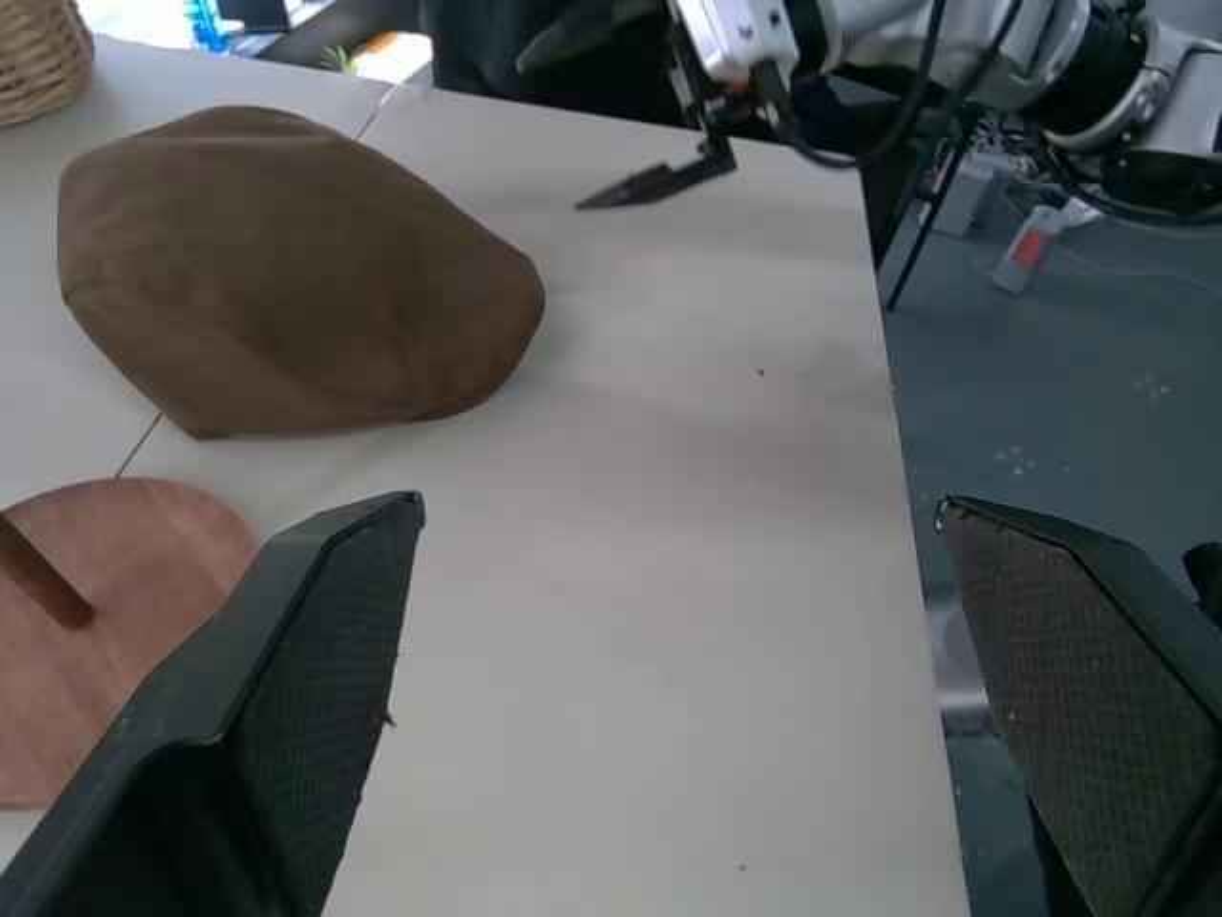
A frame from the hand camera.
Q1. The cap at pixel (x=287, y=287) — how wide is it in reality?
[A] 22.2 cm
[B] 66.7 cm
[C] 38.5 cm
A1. [A] 22.2 cm

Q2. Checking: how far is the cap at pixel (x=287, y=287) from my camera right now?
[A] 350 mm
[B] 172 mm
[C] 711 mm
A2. [A] 350 mm

